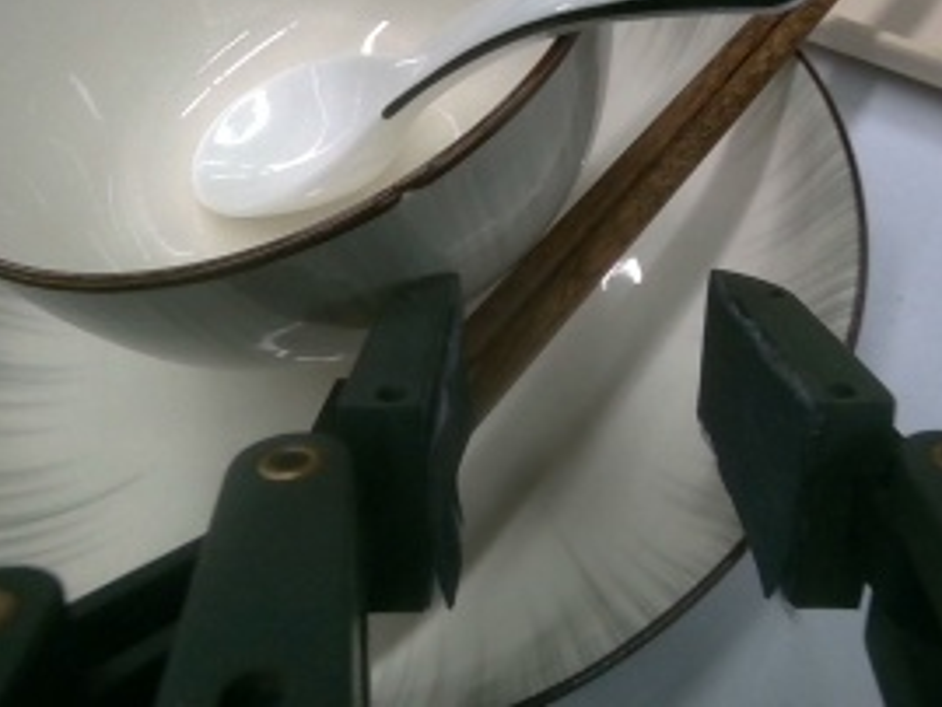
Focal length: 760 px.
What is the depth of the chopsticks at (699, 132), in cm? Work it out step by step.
Real size ≈ 1.1 cm
Edge pixels: (670, 107), (715, 146)
Size in pixels = √((715 - 670)² + (146 - 107)²) = 60 px
Depth = focal length · real size / size in pixels = 760 · 1.1 / 60 = 13.9 cm
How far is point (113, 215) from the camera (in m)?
0.14
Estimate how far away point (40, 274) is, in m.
0.10
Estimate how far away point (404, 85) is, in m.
0.12
